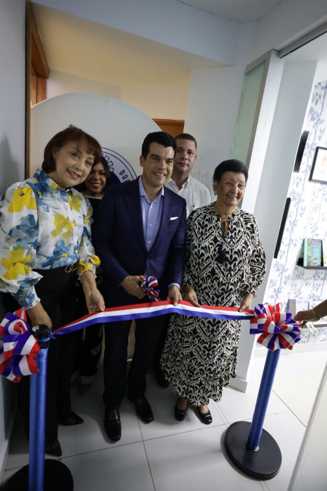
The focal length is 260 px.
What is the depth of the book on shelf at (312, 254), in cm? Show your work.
Edges: (312, 238), (312, 267)
Physical span: about 28.9 cm
Span in pixels = 267 - 238 = 29 px
Depth = focal length * physical span / span in pixels = 260 * 28.9 / 29 = 259.1 cm
